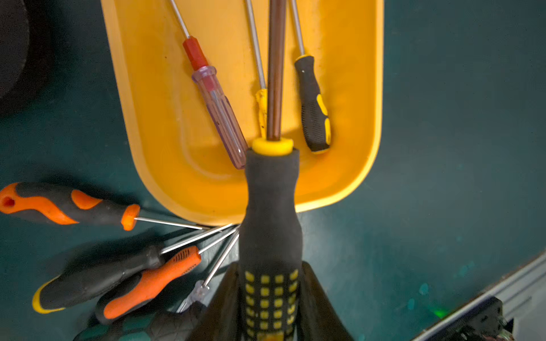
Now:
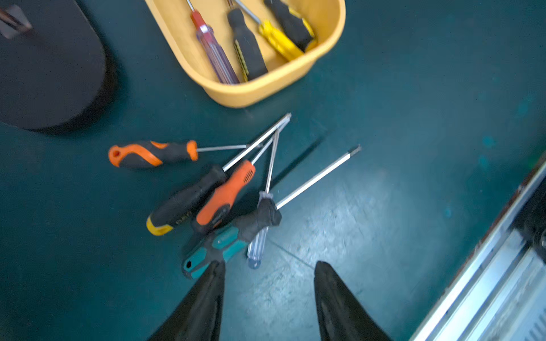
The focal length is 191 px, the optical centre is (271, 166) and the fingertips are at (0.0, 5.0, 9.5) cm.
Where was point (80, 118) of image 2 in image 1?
out of view
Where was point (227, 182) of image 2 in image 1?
[159, 270]
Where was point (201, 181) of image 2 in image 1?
[127, 260]
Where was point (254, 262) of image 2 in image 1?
out of view
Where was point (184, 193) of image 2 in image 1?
[97, 273]
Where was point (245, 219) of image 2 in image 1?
[163, 328]
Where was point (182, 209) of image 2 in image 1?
[89, 294]
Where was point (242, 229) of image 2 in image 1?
[155, 339]
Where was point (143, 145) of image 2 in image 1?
[57, 201]
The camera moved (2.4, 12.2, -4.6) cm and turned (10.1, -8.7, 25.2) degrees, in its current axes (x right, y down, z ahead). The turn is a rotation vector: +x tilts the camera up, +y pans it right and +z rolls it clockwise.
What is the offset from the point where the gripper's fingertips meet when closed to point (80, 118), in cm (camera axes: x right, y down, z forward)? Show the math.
Same point in image 1: out of view, so can't triangulate
Depth by eye: about 19.2 cm
Right of the camera: about -19.2 cm
Down from the camera: about -4.6 cm
From the fingertips = (right, down, depth) - fingertips = (-19.2, -4.6, 19.2) - (0.0, 5.0, 9.5) = (-19.2, -9.6, 9.7) cm
Between the fingers? no
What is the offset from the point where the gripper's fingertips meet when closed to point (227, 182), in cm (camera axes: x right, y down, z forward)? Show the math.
Same point in image 1: (159, 270)
Lens distortion: small
Without the rotation = (159, 270) rotated by (-10.1, 8.7, -25.2) degrees = (247, 347)
Disparity in y = 347 - 182 = 165 px
Pixels from centre = 347 - 166 = 181 px
Depth = (focal length * move down - pixels from centre * move ahead) / disparity = (191 * 12.2 - 181 * (-4.6)) / 165 = (2330.2 - (-832.6)) / 165 = 3162.8 / 165 = 19.2 cm
Right of the camera: about -4.4 cm
Down from the camera: about 1.4 cm
From the fingertips = (right, down, depth) - fingertips = (-4.4, 1.4, 19.2) - (0.0, 5.0, 9.5) = (-4.4, -3.6, 9.7) cm
Between the fingers? no
